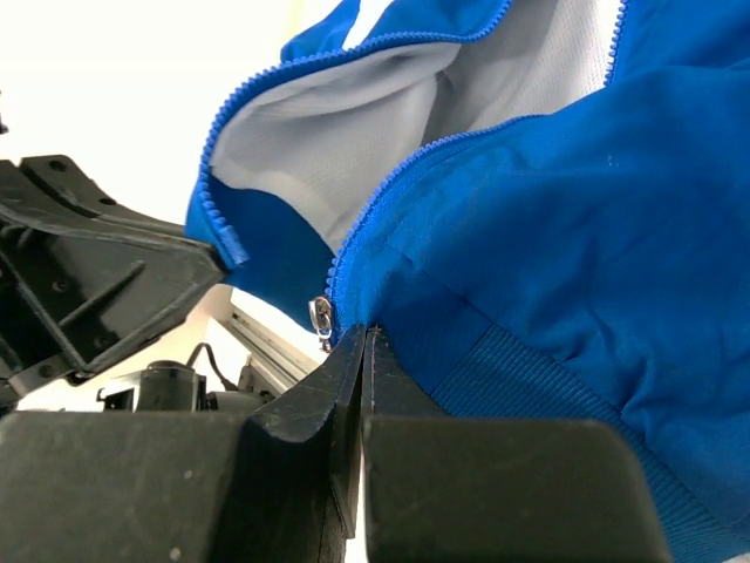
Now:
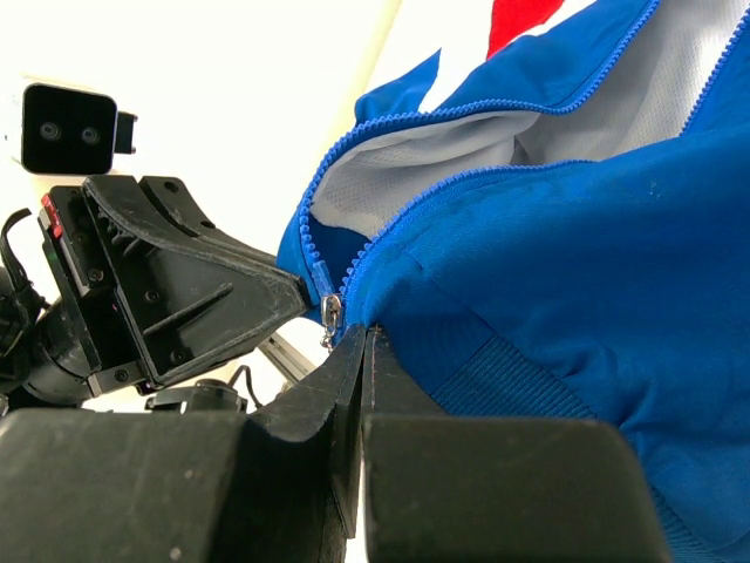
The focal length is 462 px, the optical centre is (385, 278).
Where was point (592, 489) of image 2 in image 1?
on the gripper
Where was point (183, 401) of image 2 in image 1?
[135, 387]
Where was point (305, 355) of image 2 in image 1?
[266, 323]
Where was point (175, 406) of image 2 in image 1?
[127, 394]
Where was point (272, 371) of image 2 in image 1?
[234, 344]
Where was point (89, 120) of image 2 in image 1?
moved
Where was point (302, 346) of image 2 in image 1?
[263, 314]
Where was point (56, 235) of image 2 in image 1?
out of view
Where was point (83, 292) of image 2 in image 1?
out of view
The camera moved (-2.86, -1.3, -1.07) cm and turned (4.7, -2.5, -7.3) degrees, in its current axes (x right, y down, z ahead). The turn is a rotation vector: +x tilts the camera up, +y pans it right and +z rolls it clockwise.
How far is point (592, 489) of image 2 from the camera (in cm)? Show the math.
Match in image 1: it moves with the camera, so can't triangulate
Depth by eye ≈ 3.0 cm
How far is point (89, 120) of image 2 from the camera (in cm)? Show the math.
Match in image 1: it moved, so can't triangulate
Depth by eye ≈ 22.4 cm
